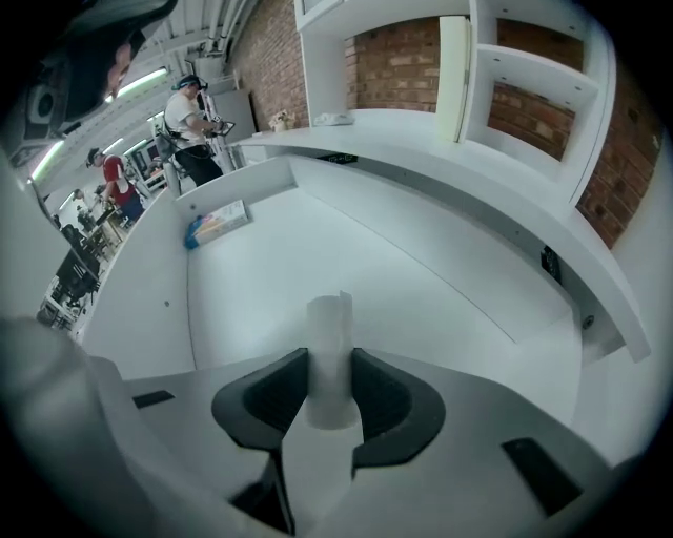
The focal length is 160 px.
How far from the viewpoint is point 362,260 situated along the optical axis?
202mm

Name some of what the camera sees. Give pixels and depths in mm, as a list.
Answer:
- packet [218,222]: 259 mm

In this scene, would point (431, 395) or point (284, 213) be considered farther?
point (284, 213)

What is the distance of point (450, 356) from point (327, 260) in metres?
0.174

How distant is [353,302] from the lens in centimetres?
16.5

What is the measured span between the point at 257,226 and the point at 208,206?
6.20 inches

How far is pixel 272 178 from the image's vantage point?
13.50 inches

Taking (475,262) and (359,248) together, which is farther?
(359,248)

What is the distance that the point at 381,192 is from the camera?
18.2 centimetres

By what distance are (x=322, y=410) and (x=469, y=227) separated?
0.189 metres

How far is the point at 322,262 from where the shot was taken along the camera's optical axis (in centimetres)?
20.3

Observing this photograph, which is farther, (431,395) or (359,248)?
(359,248)

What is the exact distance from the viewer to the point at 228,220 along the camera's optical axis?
10.21 inches

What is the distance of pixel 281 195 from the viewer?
34.2cm

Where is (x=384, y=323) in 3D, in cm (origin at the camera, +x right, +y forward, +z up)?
(4.9, 14.8, -5.1)

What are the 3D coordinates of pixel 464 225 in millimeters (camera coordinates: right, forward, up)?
(119, 120, 42)

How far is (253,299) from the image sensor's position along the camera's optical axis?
173 millimetres

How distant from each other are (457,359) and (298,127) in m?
1.730
